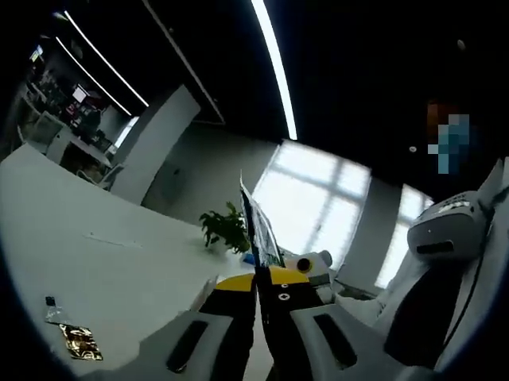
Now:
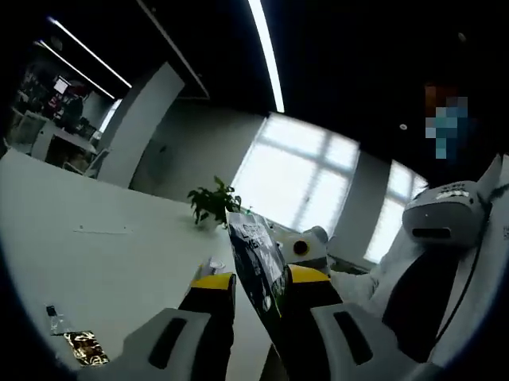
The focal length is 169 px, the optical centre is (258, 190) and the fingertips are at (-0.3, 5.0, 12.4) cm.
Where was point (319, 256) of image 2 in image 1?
[320, 274]
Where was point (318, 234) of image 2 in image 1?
[323, 256]
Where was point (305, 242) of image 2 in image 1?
[308, 259]
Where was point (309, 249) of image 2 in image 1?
[312, 267]
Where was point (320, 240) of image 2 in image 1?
[325, 261]
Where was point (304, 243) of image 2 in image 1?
[307, 260]
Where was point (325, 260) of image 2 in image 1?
[327, 279]
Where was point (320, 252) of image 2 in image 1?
[322, 270]
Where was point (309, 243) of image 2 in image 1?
[312, 260]
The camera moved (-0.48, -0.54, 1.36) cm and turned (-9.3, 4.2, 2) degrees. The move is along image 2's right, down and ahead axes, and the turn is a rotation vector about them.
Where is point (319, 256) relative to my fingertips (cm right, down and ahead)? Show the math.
Same point in image 1: (320, 274)
Lens distortion: too large to triangulate
Depth by eye: about 23.6 cm
Right of the camera: about 9.4 cm
Down from the camera: about 10.4 cm
From the fingertips = (right, down, depth) - fingertips = (9.4, 10.4, 23.6) - (-0.3, 5.0, 12.4) = (9.7, 5.4, 11.2) cm
Between the fingers? no
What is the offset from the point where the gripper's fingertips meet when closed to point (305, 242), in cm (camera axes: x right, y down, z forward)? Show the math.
Same point in image 1: (308, 259)
Lens distortion: too large to triangulate
Depth by eye: about 25.2 cm
Right of the camera: about 7.5 cm
Down from the camera: about 8.3 cm
From the fingertips = (right, down, depth) - fingertips = (7.5, 8.3, 25.2) - (-0.3, 5.0, 12.4) = (7.8, 3.3, 12.8) cm
Between the fingers? no
